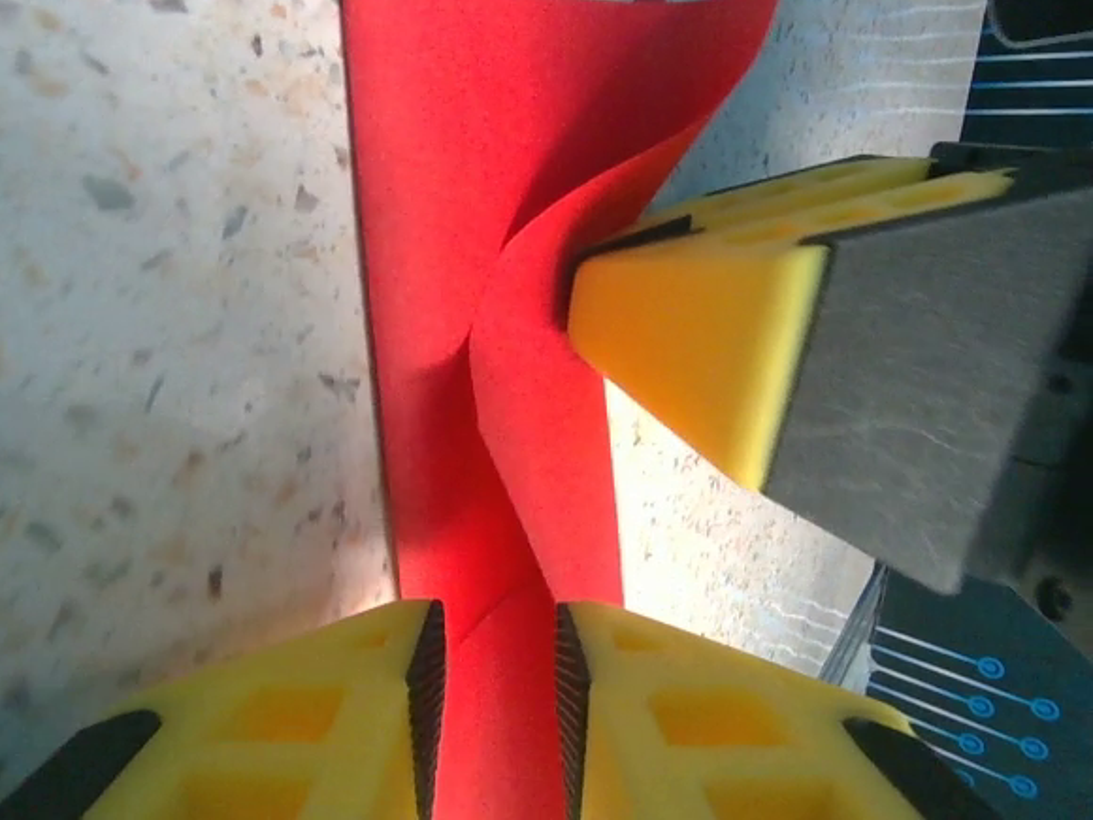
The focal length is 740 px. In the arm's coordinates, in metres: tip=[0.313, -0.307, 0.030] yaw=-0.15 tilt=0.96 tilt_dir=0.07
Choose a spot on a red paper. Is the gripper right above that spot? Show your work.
Red paper: pixel (521, 121)
Going straight down, the gripper lands at: (393, 587)
Gap right in the image: about 0.026 m
Gap up in the image: about 0.063 m
Image right, in the arm's axes = (cos(yaw), sin(yaw)) = (cos(-0.15), sin(-0.15)) = (0.989, -0.149)
Image up, in the arm's axes = (-sin(yaw), cos(yaw)) = (0.149, 0.989)
Move = gap right * image right + gap up * image up = 0.026 * (0.989, -0.149) + 0.063 * (0.149, 0.989) = (0.035, 0.058) m
Goal = tip + move = (0.313, -0.307) + (0.035, 0.058) = (0.348, -0.249) m
Length of the move = sqrt(0.035^2 + 0.058^2) = 0.068 m
Lined up (within 0.02 m)? 0.068 >= 0.02, so no
